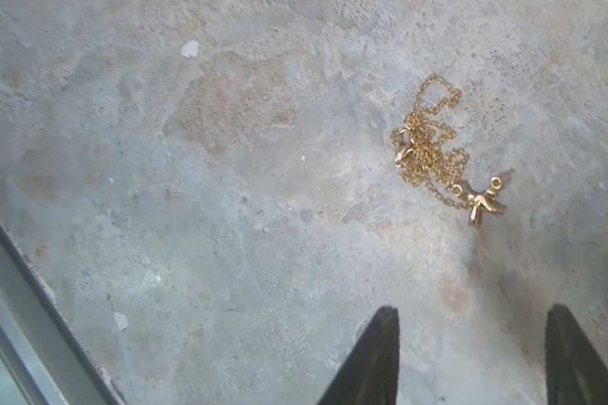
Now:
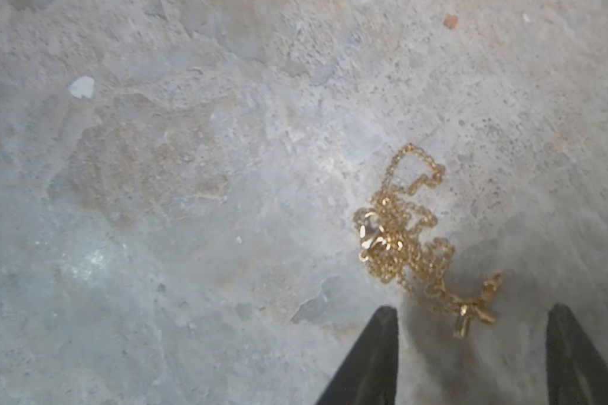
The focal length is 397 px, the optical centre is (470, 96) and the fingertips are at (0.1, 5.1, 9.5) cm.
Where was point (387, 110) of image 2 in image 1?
[416, 49]
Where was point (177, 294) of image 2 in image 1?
[256, 204]
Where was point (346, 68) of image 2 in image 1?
[385, 19]
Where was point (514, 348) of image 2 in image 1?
[518, 234]
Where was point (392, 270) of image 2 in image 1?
[420, 175]
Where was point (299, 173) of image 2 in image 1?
[349, 103]
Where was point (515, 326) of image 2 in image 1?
[518, 216]
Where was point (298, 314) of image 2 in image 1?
[347, 215]
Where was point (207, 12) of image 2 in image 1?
out of view
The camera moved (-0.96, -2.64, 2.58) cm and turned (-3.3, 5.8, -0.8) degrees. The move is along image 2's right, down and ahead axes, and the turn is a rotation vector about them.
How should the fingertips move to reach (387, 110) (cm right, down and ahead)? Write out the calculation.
Same point in image 1: (416, 49)
Lens distortion: small
With the camera's turn undone = (416, 49) rotated by (3.3, -5.8, 0.8) degrees = (375, 23)
Parallax in y = 23 - 110 = -87 px
Pixels from centre = 23 - 96 = -73 px
Depth = (focal length * move down - pixels from centre * move ahead) / parallax = (397 * (-2.64) - (-73) * 2.58) / (-87) = (-1048.08 - (-188.34)) / (-87) = -859.74 / (-87) = 9.9 cm
Right of the camera = (x - centre x) * depth / focal length = (387 - 470) * 9.9 / 397 = -2.1 cm
Down from the camera = (y - centre y) * depth / focal length = (110 - 96) * 9.9 / 397 = 0.3 cm
From the fingertips = (right, down, depth) - fingertips = (-2.1, 0.3, 9.9) - (0.1, 5.1, 9.5) = (-2.2, -4.8, 0.4) cm
Would closing now pinch that exact spot? no
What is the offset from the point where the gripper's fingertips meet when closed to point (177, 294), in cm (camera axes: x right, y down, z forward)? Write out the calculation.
Same point in image 1: (256, 204)
Lens distortion: small
With the camera's turn undone = (256, 204) rotated by (3.3, -5.8, 0.8) degrees = (203, 182)
Parallax in y = 182 - 294 = -112 px
Pixels from centre = 182 - 96 = 86 px
Depth = (focal length * move down - pixels from centre * move ahead) / parallax = (397 * (-2.64) - 86 * 2.58) / (-112) = (-1048.08 - 221.88) / (-112) = -1269.96 / (-112) = 11.3 cm
Right of the camera ≈ -8.3 cm
Down from the camera ≈ 5.2 cm
From the fingertips = (right, down, depth) - fingertips = (-8.3, 5.2, 11.3) - (0.1, 5.1, 9.5) = (-8.4, 0.1, 1.8) cm
Would closing now pinch that exact spot? no
